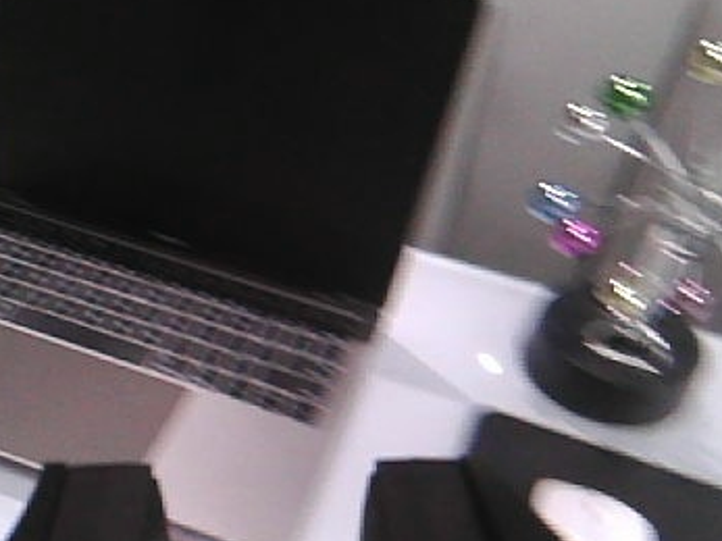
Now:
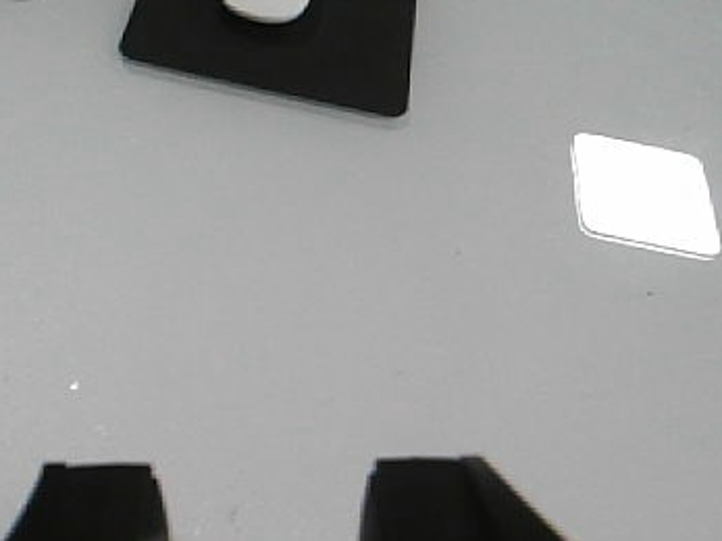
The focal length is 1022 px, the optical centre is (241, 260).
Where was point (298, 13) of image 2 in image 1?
out of view
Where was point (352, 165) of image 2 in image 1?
out of view
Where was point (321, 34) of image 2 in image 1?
out of view
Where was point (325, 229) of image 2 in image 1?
out of view
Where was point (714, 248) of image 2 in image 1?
out of view
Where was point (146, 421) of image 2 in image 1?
out of view
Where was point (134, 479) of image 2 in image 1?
on the gripper
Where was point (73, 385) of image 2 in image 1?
out of view
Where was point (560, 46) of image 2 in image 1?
out of view
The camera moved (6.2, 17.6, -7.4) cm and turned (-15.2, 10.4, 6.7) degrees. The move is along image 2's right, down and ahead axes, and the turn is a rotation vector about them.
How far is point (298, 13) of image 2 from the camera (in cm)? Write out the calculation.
Same point in image 1: out of view, so can't triangulate
Depth ≈ 58.8 cm
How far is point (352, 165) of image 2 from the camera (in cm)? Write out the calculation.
Same point in image 1: out of view, so can't triangulate
Depth ≈ 53.9 cm
